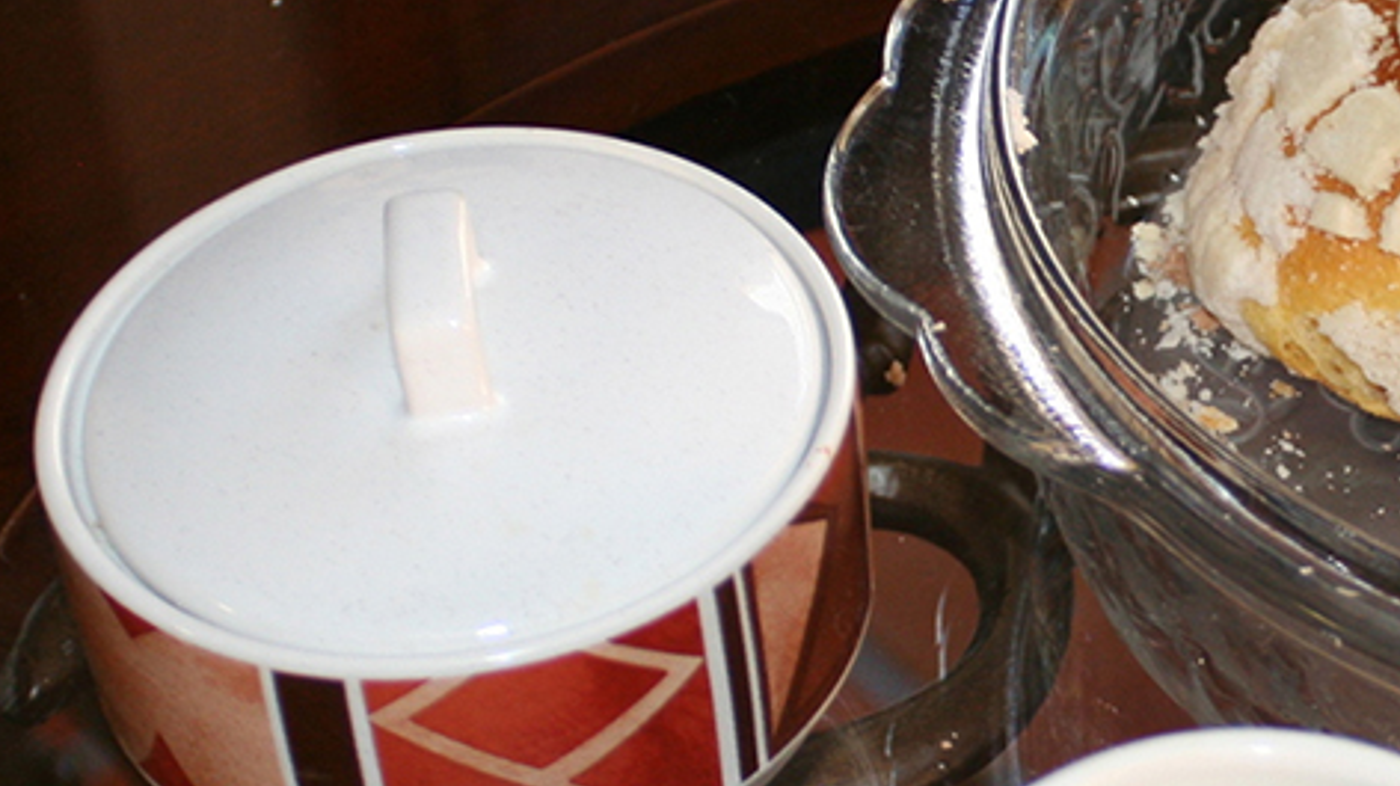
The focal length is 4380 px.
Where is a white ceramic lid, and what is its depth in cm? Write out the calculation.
Pixel: (446, 401)
Opposite edges: (40, 473), (843, 336)
Size in the image = sqrt((843 - 40)^2 + (473 - 336)^2) = 815 px
Actual size: about 9.3 cm
Depth = focal length * actual size / size in the image = 4380 * 9.3 / 815 = 50.0 cm
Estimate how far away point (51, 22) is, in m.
0.625
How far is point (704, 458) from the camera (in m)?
0.499
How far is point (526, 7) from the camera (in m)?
0.633
